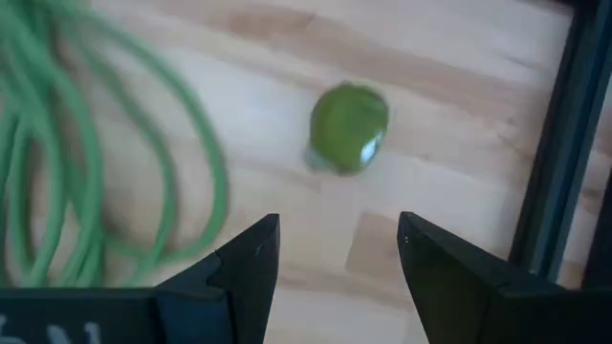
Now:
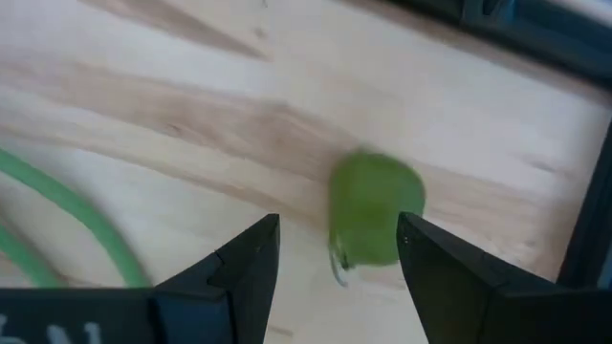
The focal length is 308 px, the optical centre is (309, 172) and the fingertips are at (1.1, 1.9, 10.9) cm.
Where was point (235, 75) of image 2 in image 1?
out of view
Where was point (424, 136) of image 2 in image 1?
[420, 37]
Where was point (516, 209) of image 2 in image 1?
[497, 94]
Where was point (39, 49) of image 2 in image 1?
out of view
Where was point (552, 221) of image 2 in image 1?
[527, 104]
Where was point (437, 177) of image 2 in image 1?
[431, 68]
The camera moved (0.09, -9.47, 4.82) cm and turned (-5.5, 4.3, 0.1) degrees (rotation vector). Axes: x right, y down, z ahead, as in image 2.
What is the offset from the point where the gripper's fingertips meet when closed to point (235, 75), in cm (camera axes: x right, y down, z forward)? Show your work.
Match in image 1: out of view, so can't triangulate
Depth by eye: about 14.8 cm
Right of the camera = (x - centre x) * depth / focal length = (235 - 309) * 14.8 / 308 = -3.6 cm
Down from the camera = (y - centre y) * depth / focal length = (75 - 172) * 14.8 / 308 = -4.7 cm
Offset = (right, down, depth) - fingertips = (-3.6, -4.7, 14.8) - (1.1, 1.9, 10.9) = (-4.7, -6.6, 3.9) cm
Between the fingers? no
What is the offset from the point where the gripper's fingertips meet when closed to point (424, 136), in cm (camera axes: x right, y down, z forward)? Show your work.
Match in image 1: (420, 37)
Lens distortion: small
With the camera's turn undone = (420, 37) rotated by (5.5, -4.3, -0.1) degrees = (399, 4)
Parallax in y = 4 - 136 = -132 px
Pixels from centre = 4 - 172 = -168 px
Depth = (focal length * move down - pixels from centre * move ahead) / parallax = (308 * (-9.47) - (-168) * 4.82) / (-132) = (-2916.76 - (-809.76)) / (-132) = -2107 / (-132) = 16.0 cm
Right of the camera = (x - centre x) * depth / focal length = (424 - 309) * 16.0 / 308 = 6.0 cm
Down from the camera = (y - centre y) * depth / focal length = (136 - 172) * 16.0 / 308 = -1.9 cm
Offset = (right, down, depth) - fingertips = (6.0, -1.9, 16.0) - (1.1, 1.9, 10.9) = (4.9, -3.8, 5.1) cm
Between the fingers? no
